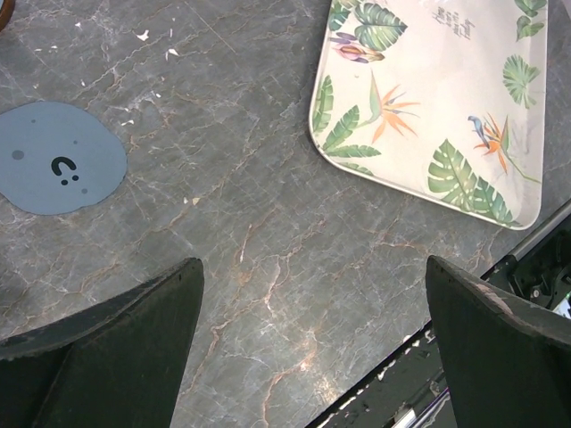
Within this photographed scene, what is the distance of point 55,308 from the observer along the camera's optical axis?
0.276m

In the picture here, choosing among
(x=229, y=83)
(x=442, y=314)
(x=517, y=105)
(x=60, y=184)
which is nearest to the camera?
(x=442, y=314)

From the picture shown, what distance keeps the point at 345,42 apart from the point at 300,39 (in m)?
0.048

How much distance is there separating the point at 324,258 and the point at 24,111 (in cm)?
25.5

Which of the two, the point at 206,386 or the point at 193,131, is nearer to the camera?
the point at 206,386

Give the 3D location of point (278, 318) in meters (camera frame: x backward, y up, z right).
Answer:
(-0.327, -0.089, -0.005)

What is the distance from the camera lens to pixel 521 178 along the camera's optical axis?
0.449 meters

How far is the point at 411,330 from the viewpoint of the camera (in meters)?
0.369

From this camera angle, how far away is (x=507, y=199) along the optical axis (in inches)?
17.12

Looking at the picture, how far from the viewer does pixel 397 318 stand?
365mm

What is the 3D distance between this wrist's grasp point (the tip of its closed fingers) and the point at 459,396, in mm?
67

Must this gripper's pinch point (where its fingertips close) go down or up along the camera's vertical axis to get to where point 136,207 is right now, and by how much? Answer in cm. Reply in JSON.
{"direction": "up", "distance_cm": 2.4}

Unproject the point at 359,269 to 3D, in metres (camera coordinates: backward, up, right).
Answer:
(-0.359, -0.053, 0.070)

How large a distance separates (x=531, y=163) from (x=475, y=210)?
0.117m

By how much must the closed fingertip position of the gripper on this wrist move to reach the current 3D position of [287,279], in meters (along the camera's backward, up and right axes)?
(-0.186, -0.038, -0.008)

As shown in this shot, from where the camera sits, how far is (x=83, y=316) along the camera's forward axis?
93 mm

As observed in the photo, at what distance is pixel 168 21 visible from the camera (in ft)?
1.100

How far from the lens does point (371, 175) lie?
1.233 ft

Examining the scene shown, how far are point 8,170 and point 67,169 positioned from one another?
0.034 metres

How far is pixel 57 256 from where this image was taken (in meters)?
0.282

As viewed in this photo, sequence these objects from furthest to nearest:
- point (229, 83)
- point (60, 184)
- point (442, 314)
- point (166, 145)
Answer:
point (229, 83) > point (166, 145) > point (60, 184) > point (442, 314)

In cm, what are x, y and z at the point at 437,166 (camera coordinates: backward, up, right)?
(-40.5, 5.2, 16.5)

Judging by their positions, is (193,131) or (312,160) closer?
(193,131)

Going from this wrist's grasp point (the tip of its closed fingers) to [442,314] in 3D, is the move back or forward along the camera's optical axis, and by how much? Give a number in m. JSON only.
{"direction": "back", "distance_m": 0.026}

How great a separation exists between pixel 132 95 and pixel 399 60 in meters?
0.270

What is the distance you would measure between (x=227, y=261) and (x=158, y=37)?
0.196 metres

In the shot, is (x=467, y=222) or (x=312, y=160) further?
(x=467, y=222)
